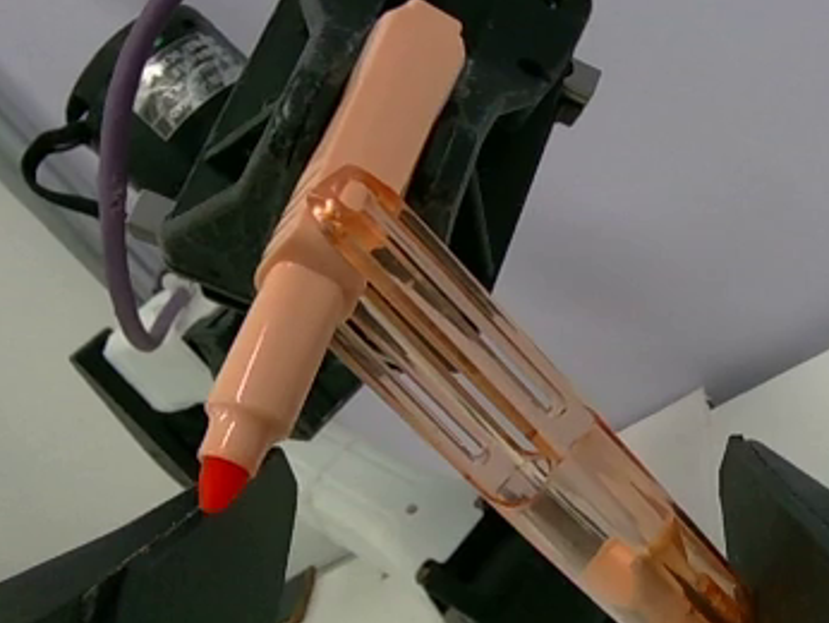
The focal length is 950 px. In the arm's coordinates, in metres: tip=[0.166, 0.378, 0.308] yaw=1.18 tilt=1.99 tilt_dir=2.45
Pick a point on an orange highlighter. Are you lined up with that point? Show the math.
Orange highlighter: pixel (355, 276)
Where the gripper would land, going straight down: below the picture
Error right in the picture ~ 0.006 m
Error up in the picture ~ -0.019 m, ignoring height (the point only appears above the landing spot because of the viewpoint)
Picture right, in the arm's axes = (cos(yaw), sin(yaw)) = (cos(1.18), sin(1.18)) = (0.381, 0.925)
Picture up, in the arm's axes = (-sin(yaw), cos(yaw)) = (-0.925, 0.381)
Move = error right * picture right + error up * picture up = 0.006 * (0.381, 0.925) + (-0.019) * (-0.925, 0.381) = (0.020, -0.002) m
Target = tip + move = (0.166, 0.378) + (0.020, -0.002) = (0.186, 0.376) m
Length of the move = sqrt(0.020**2 + (-0.002)**2) = 0.02010 m
Lined up (within 0.02 m)? 0.02010 >= 0.02, so no
